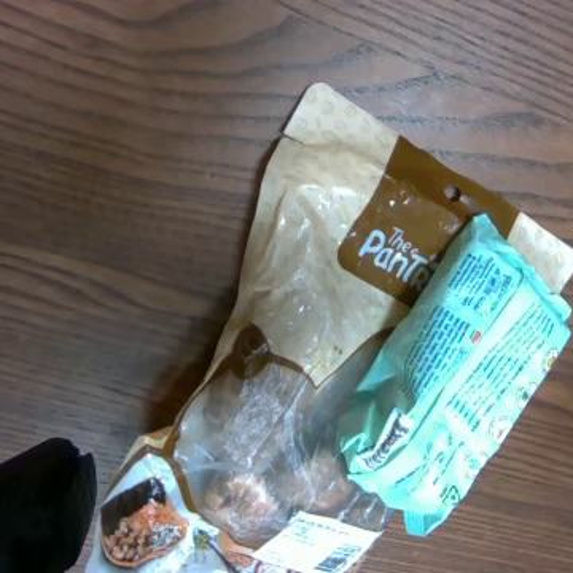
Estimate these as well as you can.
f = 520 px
Input: Robot, is the teal-green plastic packet near (470, 350) under 10 cm from your finger tips? Return a boolean.
Output: False
Input: Could you work out the full three-part move from my fingertips to the brown snack pouch near (365, 206)?
Output: 1.4 cm to the right, 0.8 cm up, 13.6 cm forward
